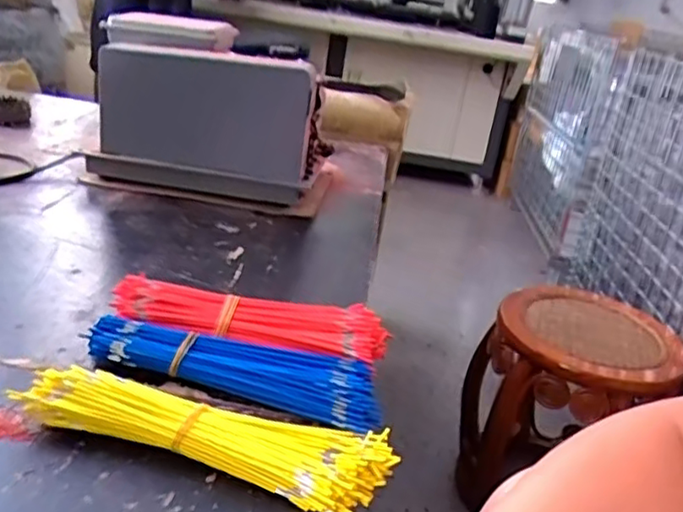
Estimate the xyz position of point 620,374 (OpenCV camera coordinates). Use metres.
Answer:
(0.425, 0.181, 0.989)

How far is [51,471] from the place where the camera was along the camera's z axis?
435 mm

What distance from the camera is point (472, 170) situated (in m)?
2.70

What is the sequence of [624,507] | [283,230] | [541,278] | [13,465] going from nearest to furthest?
[624,507]
[13,465]
[283,230]
[541,278]

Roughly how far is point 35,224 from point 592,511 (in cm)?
72.2

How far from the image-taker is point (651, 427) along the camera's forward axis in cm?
32.3

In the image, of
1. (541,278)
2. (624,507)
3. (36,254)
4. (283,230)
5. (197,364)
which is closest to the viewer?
(624,507)

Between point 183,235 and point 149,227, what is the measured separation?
1.91 inches

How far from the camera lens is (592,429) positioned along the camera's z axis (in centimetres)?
33.3

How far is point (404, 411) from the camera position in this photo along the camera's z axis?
1.36m

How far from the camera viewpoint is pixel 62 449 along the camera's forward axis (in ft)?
1.49

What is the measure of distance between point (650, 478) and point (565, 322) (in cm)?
82.4

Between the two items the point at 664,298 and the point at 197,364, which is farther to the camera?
the point at 664,298

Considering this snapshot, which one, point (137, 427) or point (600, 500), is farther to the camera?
point (137, 427)

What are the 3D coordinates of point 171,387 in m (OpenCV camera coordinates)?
(-0.140, 0.108, 0.531)

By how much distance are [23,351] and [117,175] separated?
43.5 cm

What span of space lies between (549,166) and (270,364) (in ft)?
5.65

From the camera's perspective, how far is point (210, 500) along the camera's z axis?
0.43m

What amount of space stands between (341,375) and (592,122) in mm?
1528

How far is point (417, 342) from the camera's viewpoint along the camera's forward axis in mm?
1640

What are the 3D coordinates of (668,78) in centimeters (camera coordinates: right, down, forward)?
(60.9, -33.2, 120.8)

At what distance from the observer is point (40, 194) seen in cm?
88.6

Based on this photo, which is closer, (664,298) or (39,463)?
(39,463)
